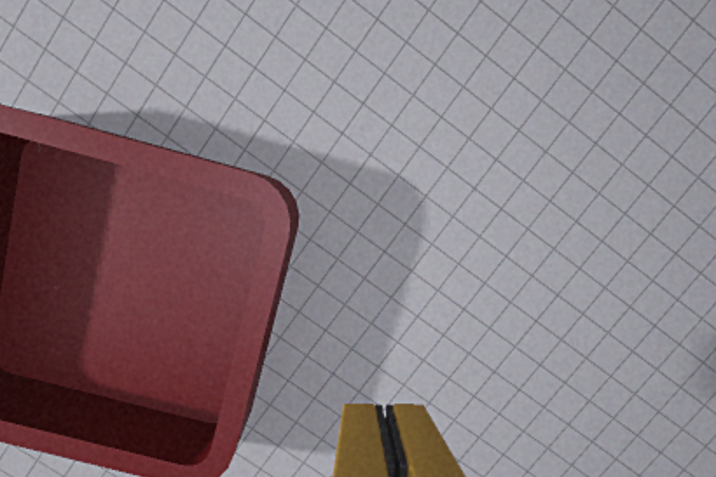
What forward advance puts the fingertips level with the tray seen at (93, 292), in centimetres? 7.4 centimetres along the approach axis.
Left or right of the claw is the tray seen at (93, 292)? My answer: left.
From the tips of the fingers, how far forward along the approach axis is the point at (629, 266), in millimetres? The point at (629, 266): 75 millimetres.
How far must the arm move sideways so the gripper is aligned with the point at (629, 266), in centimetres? Roughly 9.0 centimetres to the right.
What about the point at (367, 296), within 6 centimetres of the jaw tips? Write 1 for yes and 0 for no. 0
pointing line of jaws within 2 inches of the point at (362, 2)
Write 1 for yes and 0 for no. 0
